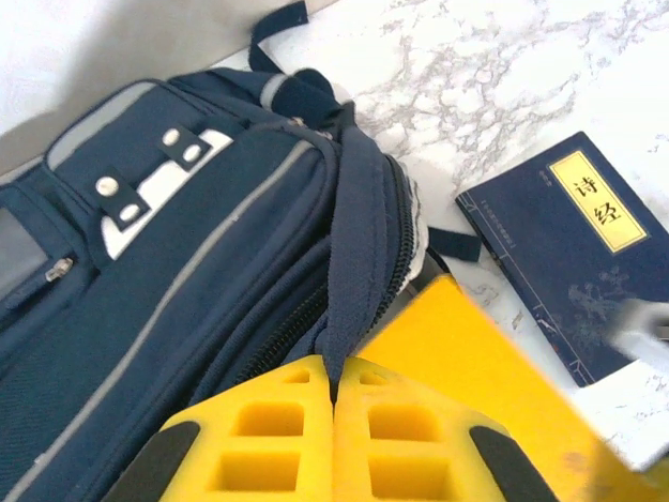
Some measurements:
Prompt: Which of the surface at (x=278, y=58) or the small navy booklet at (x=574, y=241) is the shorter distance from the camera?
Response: the small navy booklet at (x=574, y=241)

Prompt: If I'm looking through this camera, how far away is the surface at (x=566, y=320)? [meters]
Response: 0.337 m

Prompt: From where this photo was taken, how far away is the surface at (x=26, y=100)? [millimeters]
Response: 366 mm

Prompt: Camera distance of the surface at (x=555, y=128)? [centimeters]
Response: 41.3 cm

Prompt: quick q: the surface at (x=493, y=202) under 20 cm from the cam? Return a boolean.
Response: false

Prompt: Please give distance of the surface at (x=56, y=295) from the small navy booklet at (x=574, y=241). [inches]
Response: 16.5 in

